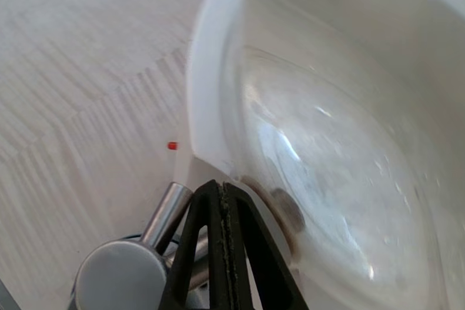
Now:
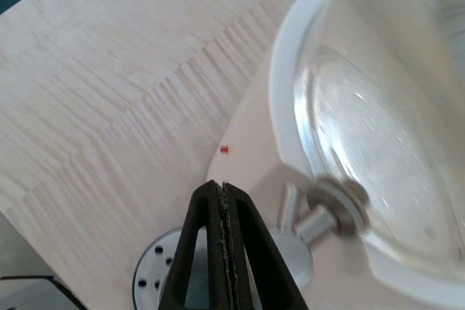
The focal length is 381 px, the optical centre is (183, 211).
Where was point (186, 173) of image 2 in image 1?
[155, 174]
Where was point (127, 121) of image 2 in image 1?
[97, 111]
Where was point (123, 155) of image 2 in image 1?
[87, 148]
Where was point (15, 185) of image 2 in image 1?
out of view
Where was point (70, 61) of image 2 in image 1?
[42, 42]
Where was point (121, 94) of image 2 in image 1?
[94, 81]
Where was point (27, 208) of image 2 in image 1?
out of view
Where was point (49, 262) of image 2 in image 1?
out of view
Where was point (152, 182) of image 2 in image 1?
[116, 181]
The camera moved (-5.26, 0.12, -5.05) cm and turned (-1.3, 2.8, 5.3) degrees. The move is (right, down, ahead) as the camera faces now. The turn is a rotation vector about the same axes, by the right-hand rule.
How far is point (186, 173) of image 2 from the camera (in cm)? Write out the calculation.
Same point in image 1: (155, 174)
Lens distortion: small
Corrected for the turn = (155, 174) rotated by (1.3, -2.8, -5.3) degrees = (132, 169)
Parallax in x = 132 - 186 = -54 px
Pixels from centre = 132 - 183 = -51 px
Depth = (focal length * move right - pixels from centre * move ahead) / parallax = (381 * (-5.26) - (-51) * (-5.05)) / (-54) = (-2004.06 - 257.55) / (-54) = -2261.61 / (-54) = 41.9 cm
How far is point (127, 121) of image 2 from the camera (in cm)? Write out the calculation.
Same point in image 1: (97, 111)
Lens distortion: small
Corrected for the turn = (97, 111) rotated by (1.3, -2.8, -5.3) degrees = (67, 110)
Parallax in x = 67 - 127 = -60 px
Pixels from centre = 67 - 183 = -116 px
Depth = (focal length * move right - pixels from centre * move ahead) / parallax = (381 * (-5.26) - (-116) * (-5.05)) / (-60) = (-2004.06 - 585.8) / (-60) = -2589.86 / (-60) = 43.2 cm
